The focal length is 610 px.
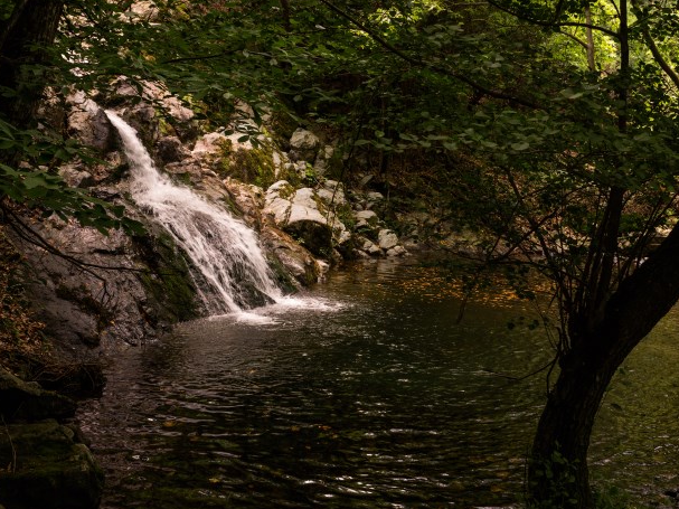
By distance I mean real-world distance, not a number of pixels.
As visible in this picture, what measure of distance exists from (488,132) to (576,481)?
3325mm

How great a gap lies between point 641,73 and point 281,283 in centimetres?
1417

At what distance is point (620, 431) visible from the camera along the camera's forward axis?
32.0ft

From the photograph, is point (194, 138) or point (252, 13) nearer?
point (252, 13)

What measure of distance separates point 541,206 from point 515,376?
7116 mm

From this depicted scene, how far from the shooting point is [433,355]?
13222mm

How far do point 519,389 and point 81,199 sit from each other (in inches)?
378

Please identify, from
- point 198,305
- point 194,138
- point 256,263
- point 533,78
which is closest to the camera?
point 533,78

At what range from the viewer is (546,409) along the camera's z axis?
225 inches

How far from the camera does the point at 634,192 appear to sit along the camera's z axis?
4.62 m

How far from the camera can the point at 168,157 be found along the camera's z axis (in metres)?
19.0

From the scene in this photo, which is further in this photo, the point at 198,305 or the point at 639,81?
the point at 198,305

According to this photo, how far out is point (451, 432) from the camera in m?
9.28

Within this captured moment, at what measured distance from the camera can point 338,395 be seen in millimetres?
10389

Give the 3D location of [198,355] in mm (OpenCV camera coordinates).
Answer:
(-2745, 1955, 11689)

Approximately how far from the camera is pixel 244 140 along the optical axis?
4.96 metres

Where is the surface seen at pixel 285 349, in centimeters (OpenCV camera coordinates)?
(-113, 198, 1261)

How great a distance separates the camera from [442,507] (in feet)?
23.2

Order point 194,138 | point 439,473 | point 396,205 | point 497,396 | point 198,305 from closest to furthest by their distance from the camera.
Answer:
point 396,205, point 439,473, point 497,396, point 198,305, point 194,138

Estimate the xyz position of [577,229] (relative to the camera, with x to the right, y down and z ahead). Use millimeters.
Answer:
(2162, -224, 5673)

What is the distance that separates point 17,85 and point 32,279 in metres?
6.06

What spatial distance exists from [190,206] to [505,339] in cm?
933

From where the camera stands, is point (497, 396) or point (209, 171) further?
point (209, 171)
